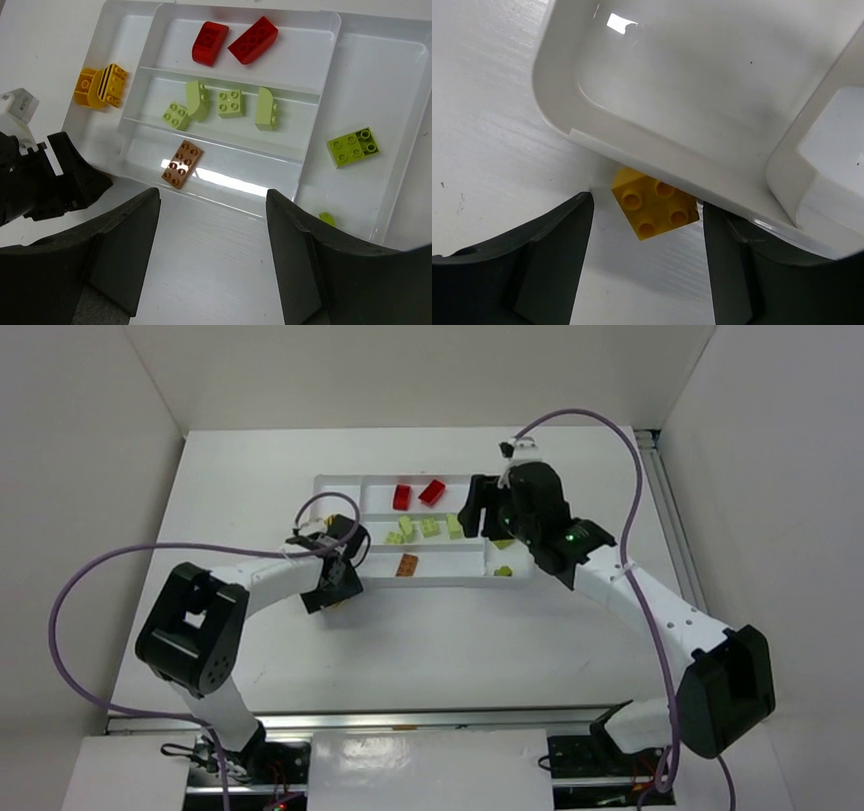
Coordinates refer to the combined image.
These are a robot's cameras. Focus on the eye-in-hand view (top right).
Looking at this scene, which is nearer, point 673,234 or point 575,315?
point 673,234

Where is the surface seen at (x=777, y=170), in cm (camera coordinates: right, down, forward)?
(6.0, 0.4, 13.3)

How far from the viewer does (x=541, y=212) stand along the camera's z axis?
0.521 ft

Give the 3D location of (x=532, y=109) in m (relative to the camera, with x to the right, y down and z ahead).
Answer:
(-0.054, -0.025, 0.138)

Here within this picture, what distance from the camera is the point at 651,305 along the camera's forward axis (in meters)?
0.180

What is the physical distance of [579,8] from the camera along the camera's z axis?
104mm

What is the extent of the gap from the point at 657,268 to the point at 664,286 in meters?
0.014

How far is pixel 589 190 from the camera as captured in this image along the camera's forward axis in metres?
0.152

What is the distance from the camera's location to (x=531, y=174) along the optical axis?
150 millimetres

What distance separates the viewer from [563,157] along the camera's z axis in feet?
0.479

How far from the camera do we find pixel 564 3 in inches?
3.51

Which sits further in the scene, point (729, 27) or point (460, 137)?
point (460, 137)

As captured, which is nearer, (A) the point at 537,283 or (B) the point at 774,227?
(A) the point at 537,283

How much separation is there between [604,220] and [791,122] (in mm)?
106

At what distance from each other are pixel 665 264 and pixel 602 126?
9.4 cm

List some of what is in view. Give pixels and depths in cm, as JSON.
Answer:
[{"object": "yellow brick", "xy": [654, 204], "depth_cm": 13.1}]

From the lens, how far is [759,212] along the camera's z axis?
0.356ft

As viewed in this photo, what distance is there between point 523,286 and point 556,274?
25 millimetres
